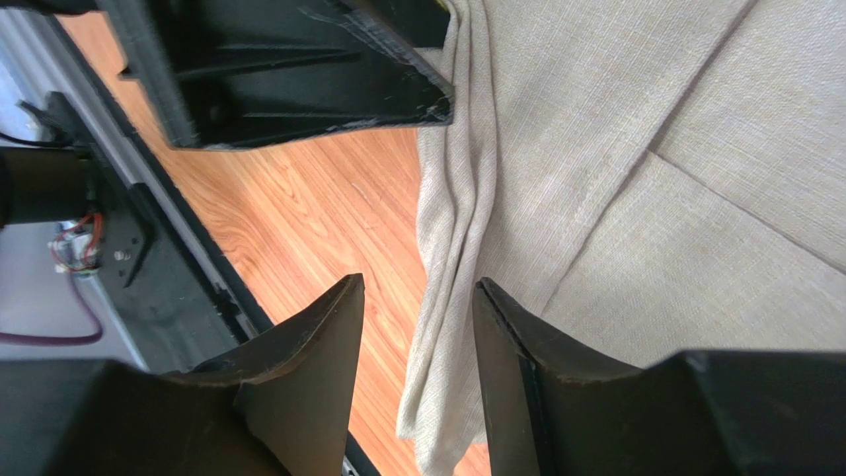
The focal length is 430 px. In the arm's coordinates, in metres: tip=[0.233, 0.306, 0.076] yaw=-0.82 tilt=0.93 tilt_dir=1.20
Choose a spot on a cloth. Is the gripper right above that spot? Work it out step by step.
Cloth: at (632, 169)
Going straight down, the gripper lands at: (476, 265)
Offset right in the picture ≈ 0.063 m
Offset up in the picture ≈ 0.041 m
Picture right, in the arm's axes = (cos(yaw), sin(yaw)) = (cos(-0.82), sin(-0.82)) = (0.682, -0.731)
Picture up, in the arm's axes = (-sin(yaw), cos(yaw)) = (0.731, 0.682)
Move = offset right * picture right + offset up * picture up = 0.063 * (0.682, -0.731) + 0.041 * (0.731, 0.682) = (0.073, -0.018) m
New position = tip + move = (0.233, 0.306) + (0.073, -0.018) = (0.306, 0.288) m
Length of the move = sqrt(0.073^2 + (-0.018)^2) = 0.075 m
Lined up (within 0.02 m)? 0.075 >= 0.02, so no
